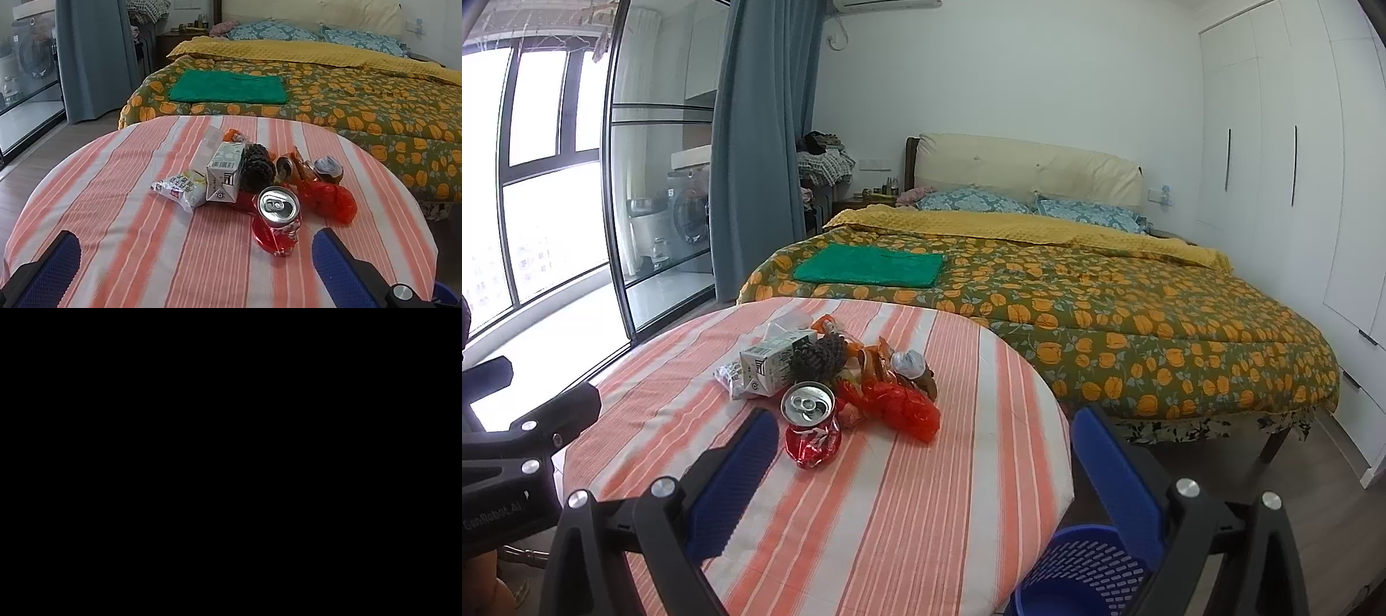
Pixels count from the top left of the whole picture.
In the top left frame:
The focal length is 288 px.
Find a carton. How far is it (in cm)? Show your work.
Pixel: (224, 172)
Edges: (206, 170), (240, 174)
Span in the image = sqrt((240 - 206)^2 + (174 - 170)^2) = 34 px
Physical span ≈ 4.3 cm
Depth = focal length * physical span / span in the image = 288 * 4.3 / 34 = 36.4 cm
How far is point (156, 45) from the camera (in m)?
2.458
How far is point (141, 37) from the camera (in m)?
2.299
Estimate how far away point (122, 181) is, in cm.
48.2
